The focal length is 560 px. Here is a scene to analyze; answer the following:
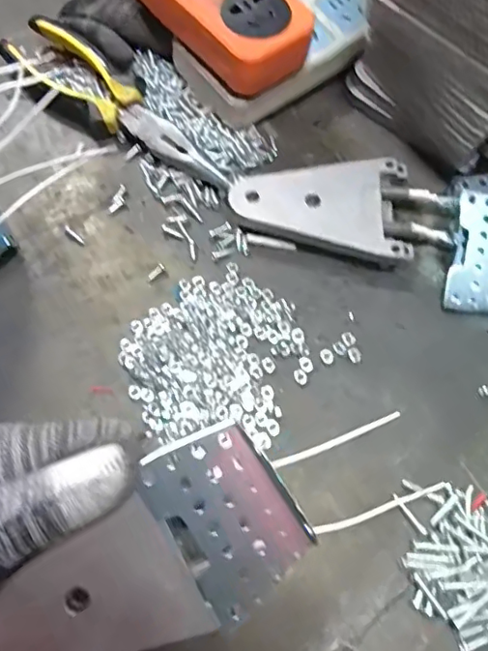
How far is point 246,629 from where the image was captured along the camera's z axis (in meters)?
0.274

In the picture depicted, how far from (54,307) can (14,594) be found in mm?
161

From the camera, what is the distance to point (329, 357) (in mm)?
318

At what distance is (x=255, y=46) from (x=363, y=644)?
1.045 ft

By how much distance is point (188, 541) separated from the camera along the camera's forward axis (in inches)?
8.66

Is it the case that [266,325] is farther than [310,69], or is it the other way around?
[310,69]

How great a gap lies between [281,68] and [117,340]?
0.191 meters

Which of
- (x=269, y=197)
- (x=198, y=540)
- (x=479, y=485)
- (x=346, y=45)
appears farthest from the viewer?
(x=346, y=45)

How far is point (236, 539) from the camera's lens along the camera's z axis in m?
0.221

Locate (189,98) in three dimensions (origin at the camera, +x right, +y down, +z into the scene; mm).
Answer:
(-37, -157, 376)

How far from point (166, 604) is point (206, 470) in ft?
0.169

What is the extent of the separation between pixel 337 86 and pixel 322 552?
0.304 meters

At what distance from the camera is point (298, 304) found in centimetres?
33.2

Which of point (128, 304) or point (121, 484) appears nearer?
point (121, 484)

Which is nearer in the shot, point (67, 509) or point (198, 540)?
point (67, 509)

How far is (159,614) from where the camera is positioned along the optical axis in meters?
0.219

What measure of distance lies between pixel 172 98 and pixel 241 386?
208 mm

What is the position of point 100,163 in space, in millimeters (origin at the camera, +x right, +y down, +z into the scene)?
(-95, -107, 364)

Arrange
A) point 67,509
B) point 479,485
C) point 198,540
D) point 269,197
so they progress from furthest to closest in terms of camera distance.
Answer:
point 269,197 → point 479,485 → point 198,540 → point 67,509

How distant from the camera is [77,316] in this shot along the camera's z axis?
1.076 feet

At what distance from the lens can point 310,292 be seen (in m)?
0.336

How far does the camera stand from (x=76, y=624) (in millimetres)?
216

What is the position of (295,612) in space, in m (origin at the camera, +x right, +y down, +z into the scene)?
(0.025, 0.137, 0.278)
